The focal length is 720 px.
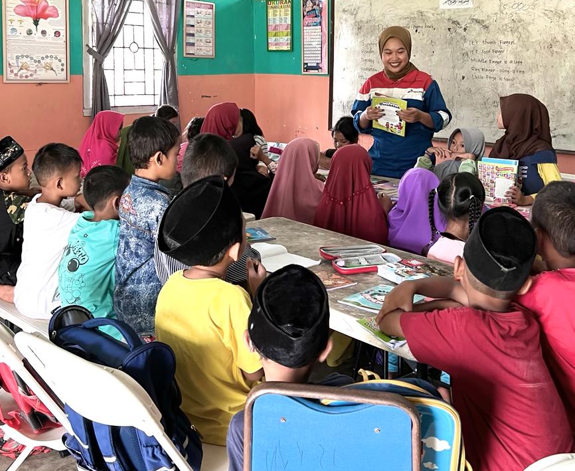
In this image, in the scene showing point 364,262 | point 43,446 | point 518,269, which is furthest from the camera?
point 364,262

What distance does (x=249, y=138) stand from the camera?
4284mm

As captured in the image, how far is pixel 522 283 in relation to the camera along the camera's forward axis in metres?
1.67

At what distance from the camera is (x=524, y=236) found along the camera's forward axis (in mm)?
1669

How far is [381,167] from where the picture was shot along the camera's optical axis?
4677 mm

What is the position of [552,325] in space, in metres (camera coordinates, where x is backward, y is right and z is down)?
(-1.77, 0.66, 0.23)

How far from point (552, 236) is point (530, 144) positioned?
7.27 feet

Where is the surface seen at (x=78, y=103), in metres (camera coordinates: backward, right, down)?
(-7.14, -2.06, -1.30)

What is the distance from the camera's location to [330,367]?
11.0ft

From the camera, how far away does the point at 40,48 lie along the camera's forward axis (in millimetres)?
6723

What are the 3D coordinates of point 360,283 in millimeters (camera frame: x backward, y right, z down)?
(-2429, 249, 162)

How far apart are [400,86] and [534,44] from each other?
183cm

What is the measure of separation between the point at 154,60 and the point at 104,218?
536 cm

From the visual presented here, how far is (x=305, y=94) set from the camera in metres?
7.99

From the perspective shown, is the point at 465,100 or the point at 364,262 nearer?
the point at 364,262

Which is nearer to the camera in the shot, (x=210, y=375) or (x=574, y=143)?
(x=210, y=375)

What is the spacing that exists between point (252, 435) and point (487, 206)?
7.94 ft

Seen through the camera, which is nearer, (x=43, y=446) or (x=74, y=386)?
(x=74, y=386)

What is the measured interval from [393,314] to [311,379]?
1371 mm

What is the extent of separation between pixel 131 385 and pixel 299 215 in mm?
2525

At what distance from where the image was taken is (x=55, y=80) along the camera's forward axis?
22.6 feet

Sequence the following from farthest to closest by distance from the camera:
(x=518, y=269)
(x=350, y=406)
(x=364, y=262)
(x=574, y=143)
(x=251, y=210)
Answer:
1. (x=574, y=143)
2. (x=251, y=210)
3. (x=364, y=262)
4. (x=518, y=269)
5. (x=350, y=406)

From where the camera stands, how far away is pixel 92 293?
254 centimetres
